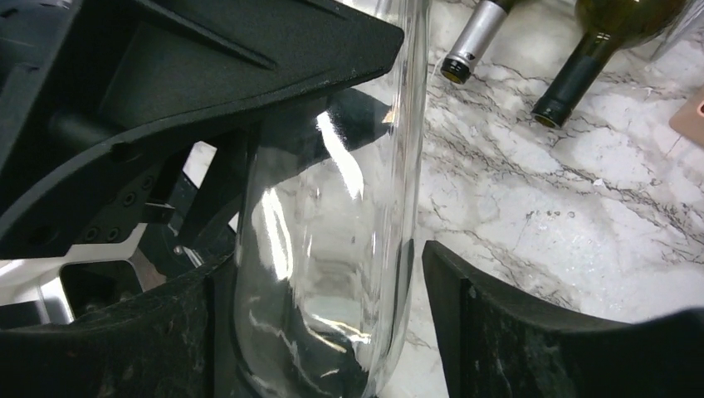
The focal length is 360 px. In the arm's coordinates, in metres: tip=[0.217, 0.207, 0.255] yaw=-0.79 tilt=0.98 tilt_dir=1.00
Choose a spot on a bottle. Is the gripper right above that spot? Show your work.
Bottle: pixel (453, 68)
Spot straight below the gripper: (341, 247)
Gap right in the picture ≈ 0.037 m
Gap up in the picture ≈ 0.151 m
Picture right, in the arm's axes = (cos(yaw), sin(yaw)) = (cos(-0.79), sin(-0.79)) = (0.704, -0.710)
Picture up, in the arm's axes = (-sin(yaw), cos(yaw)) = (0.710, 0.704)
Move = gap right · picture right + gap up · picture up = 0.037 · (0.704, -0.710) + 0.151 · (0.710, 0.704) = (0.133, 0.080) m
Goal = tip + move = (0.217, 0.207) + (0.133, 0.080) = (0.350, 0.287) m
Distance to move = √(0.133² + 0.080²) = 0.155 m
Lined up (within 0.02 m)? 0.155 ≥ 0.02, so no
